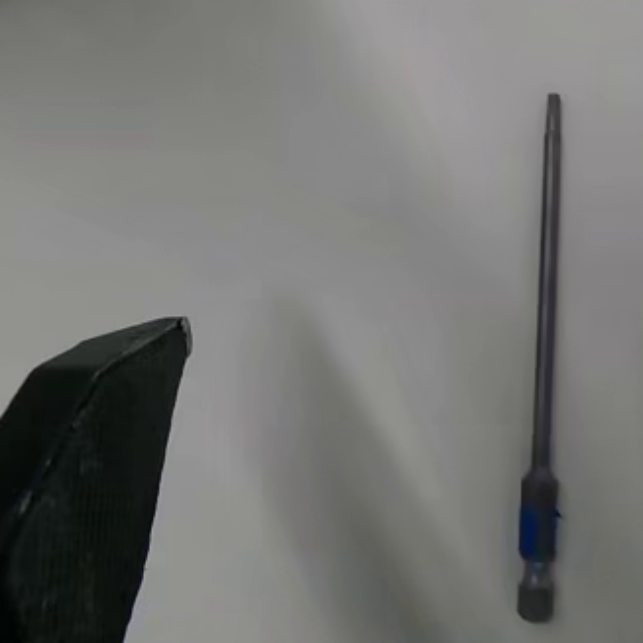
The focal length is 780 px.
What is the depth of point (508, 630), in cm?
13.5
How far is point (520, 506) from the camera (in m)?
0.137
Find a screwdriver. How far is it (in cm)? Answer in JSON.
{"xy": [537, 494], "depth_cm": 13.5}
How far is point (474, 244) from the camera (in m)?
0.146
